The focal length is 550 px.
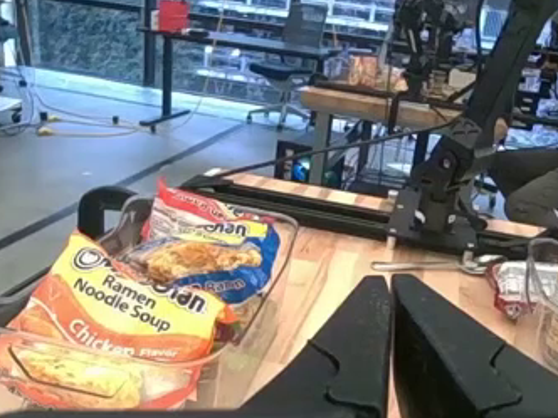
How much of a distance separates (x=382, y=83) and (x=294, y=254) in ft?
5.21

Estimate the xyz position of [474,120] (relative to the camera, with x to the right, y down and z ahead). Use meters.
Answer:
(0.254, -0.116, 0.680)

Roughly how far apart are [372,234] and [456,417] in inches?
28.26

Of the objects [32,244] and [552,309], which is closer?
[552,309]

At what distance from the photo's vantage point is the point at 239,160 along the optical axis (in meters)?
3.83

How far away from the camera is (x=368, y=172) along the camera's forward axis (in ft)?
10.14

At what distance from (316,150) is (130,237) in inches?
61.69

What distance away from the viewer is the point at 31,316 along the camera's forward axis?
0.37 m

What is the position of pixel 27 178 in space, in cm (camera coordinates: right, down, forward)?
(-139.3, -17.0, 322.8)

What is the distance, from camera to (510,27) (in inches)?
24.54

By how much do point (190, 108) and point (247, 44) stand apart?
1089mm

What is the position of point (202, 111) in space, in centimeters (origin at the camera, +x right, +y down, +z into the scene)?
(-64.8, -85.1, 485.8)

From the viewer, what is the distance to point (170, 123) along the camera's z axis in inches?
180.25

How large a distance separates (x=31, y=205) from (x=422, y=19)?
82.71 inches

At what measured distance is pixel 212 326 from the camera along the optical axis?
1.223ft

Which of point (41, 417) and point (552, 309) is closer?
point (41, 417)

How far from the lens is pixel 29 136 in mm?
3991

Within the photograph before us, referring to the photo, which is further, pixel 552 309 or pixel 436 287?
pixel 436 287

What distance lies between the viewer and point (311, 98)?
6.545 feet

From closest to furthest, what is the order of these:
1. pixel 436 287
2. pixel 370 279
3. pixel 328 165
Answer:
pixel 370 279 → pixel 436 287 → pixel 328 165

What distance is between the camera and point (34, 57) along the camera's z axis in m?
5.06

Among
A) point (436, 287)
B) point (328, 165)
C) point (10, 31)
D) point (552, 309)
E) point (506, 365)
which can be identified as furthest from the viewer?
point (10, 31)

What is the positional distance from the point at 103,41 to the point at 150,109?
0.74m
